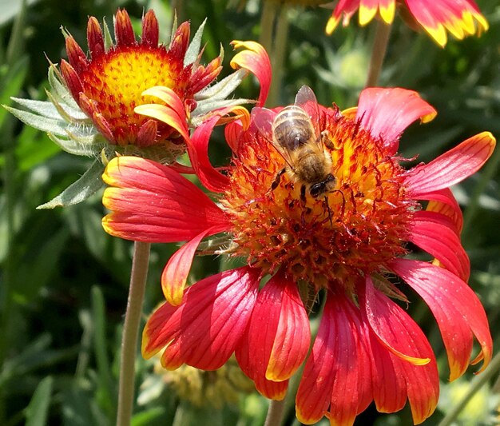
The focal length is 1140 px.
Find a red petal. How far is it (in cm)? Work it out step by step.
Pixel: (406, 341)
Edges: (367, 277), (433, 412)
Size in the image = √((433 − 367)² + (412 − 277)²) = 150 px
Physical size ≈ 1.9 cm
Distance = focal length × physical size ÷ size in the image = 1140 × 1.9 ÷ 150 = 14.4 cm
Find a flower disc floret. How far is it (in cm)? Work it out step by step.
Pixel: (326, 219)
Edges: (227, 209), (415, 208)
Size in the image = √((415 − 227)² + (209 − 208)²) = 188 px
Physical size ≈ 2.6 cm
Distance = focal length × physical size ÷ size in the image = 1140 × 2.6 ÷ 188 = 15.8 cm
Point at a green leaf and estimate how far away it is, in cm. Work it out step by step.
Pixel: (50, 109)
Edges: (12, 99), (89, 119)
Size in the image = √((89 − 12)² + (119 − 99)²) = 80 px
Physical size ≈ 1.1 cm
Distance = focal length × physical size ÷ size in the image = 1140 × 1.1 ÷ 80 = 15.7 cm
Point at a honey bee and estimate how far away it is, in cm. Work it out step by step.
Pixel: (299, 143)
Edges: (283, 108), (328, 212)
Size in the image = √((328 − 283)² + (212 − 108)²) = 113 px
Physical size ≈ 1.6 cm
Distance = focal length × physical size ÷ size in the image = 1140 × 1.6 ÷ 113 = 16.1 cm
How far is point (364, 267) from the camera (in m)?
0.156
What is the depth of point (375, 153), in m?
0.162
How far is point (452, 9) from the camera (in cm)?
18.8
